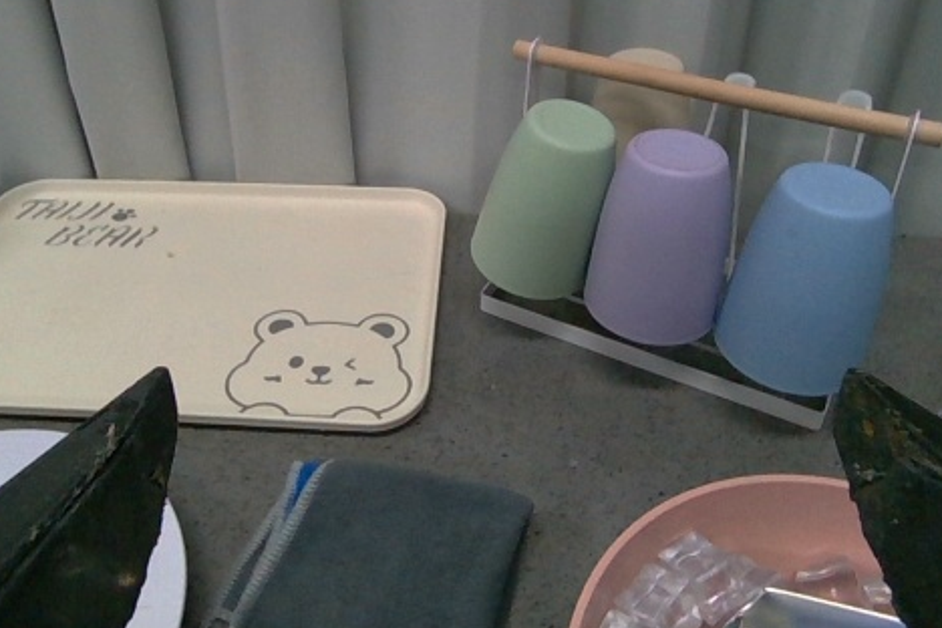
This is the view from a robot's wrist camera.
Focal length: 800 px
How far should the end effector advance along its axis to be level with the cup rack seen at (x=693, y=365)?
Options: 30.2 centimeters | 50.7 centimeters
30.2 centimeters
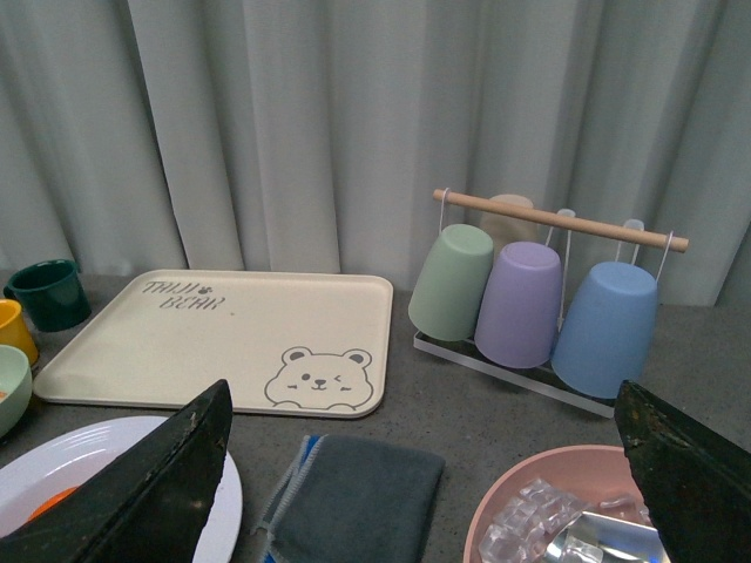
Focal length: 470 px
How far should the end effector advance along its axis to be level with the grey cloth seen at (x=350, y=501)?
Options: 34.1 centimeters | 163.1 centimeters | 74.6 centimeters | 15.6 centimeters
15.6 centimeters
